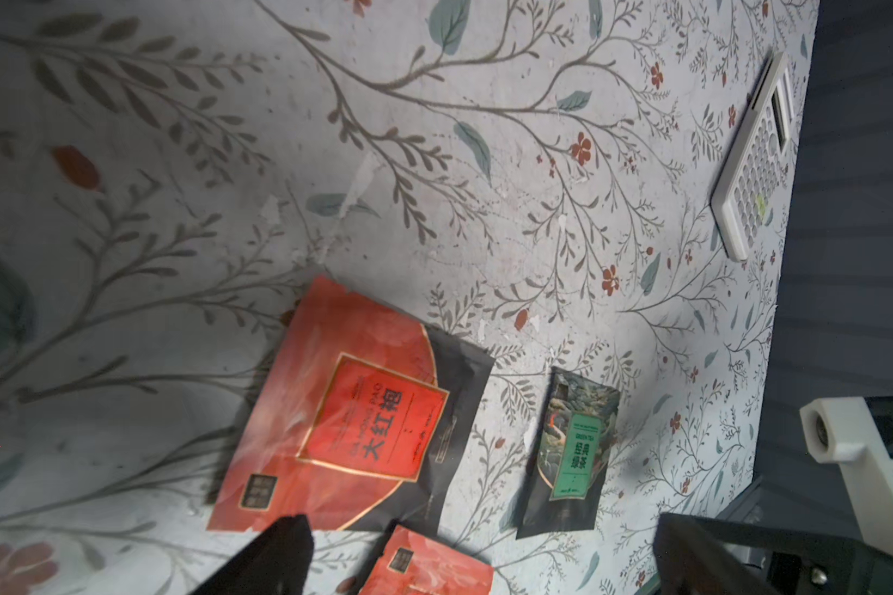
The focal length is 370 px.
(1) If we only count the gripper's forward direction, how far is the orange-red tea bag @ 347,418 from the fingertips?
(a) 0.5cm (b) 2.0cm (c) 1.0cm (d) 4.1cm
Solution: (d)
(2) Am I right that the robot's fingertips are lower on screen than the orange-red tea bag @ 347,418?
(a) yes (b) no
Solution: (a)
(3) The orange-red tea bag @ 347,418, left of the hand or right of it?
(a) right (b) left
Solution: (b)
